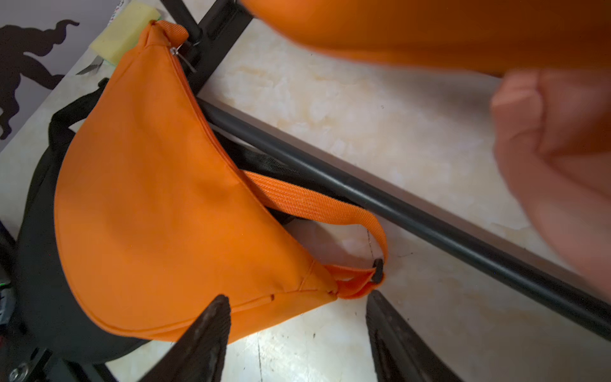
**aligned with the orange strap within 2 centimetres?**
yes

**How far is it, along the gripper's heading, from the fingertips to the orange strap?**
roughly 9.9 centimetres

